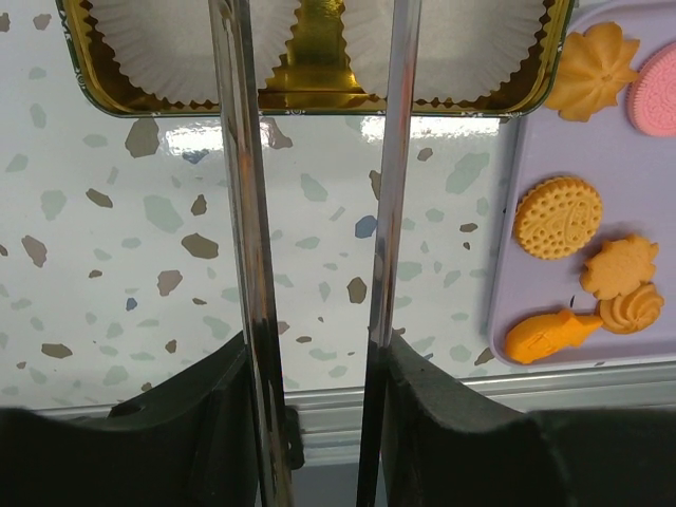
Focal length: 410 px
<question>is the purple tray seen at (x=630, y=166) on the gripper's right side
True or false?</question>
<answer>true</answer>
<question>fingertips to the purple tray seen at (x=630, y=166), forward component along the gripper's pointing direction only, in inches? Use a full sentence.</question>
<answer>Projected onto the approach axis, the distance from the fingertips to the purple tray seen at (x=630, y=166) comes to 4.0 inches.</answer>
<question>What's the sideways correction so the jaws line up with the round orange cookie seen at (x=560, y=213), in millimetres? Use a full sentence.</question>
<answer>The sideways correction needed to align the end effector with the round orange cookie seen at (x=560, y=213) is 126 millimetres to the right.</answer>
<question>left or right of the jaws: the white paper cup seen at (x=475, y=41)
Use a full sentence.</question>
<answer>To bring the tool in line with the white paper cup seen at (x=475, y=41), nudge it right.</answer>
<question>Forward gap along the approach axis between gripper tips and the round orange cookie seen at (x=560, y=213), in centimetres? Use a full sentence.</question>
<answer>Looking down the gripper's axis, the fingertips are behind the round orange cookie seen at (x=560, y=213) by 8.4 centimetres.</answer>
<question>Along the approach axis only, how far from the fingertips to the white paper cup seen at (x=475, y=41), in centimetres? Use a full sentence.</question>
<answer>Along where the gripper points, the separation between its tips and the white paper cup seen at (x=475, y=41) is 11.2 centimetres.</answer>
